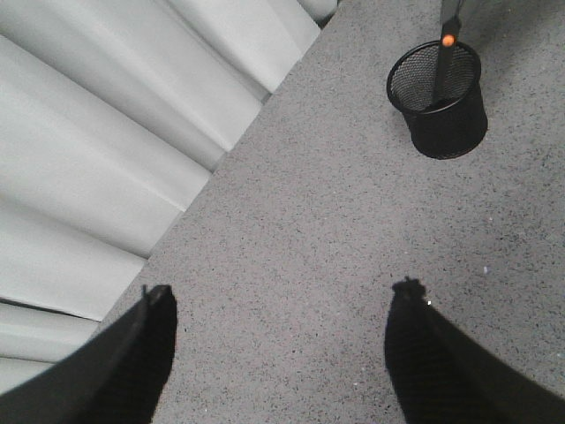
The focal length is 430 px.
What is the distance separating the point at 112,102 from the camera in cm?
51.5

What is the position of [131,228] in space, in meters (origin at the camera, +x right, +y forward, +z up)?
(-0.209, 0.604, -0.047)

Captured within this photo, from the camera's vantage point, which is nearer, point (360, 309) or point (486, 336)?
point (486, 336)

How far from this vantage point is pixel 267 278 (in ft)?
1.728

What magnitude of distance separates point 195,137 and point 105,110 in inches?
5.63

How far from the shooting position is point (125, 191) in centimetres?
55.5

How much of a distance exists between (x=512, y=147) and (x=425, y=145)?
8.6cm

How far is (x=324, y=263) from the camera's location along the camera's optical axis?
1.641ft

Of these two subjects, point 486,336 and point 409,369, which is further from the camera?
point 486,336

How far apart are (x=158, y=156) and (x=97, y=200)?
0.303 ft

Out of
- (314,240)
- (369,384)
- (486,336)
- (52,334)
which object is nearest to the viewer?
(486,336)

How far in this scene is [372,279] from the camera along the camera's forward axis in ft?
1.529

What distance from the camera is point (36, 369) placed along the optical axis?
0.569m

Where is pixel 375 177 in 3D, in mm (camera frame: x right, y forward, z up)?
(110, 519, 20)

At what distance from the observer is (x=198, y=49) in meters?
0.553

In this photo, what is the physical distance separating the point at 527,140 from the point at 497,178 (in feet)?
0.167

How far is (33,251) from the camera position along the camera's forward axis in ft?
1.649

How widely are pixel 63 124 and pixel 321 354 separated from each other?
35.6cm

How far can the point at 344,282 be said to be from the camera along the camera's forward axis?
480mm

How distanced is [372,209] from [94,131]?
32.4cm

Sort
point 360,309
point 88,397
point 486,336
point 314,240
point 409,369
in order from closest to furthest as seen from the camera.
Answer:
point 88,397, point 409,369, point 486,336, point 360,309, point 314,240

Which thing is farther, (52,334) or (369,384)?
(52,334)

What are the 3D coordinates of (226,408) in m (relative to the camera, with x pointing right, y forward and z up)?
(-0.062, 0.478, -0.233)
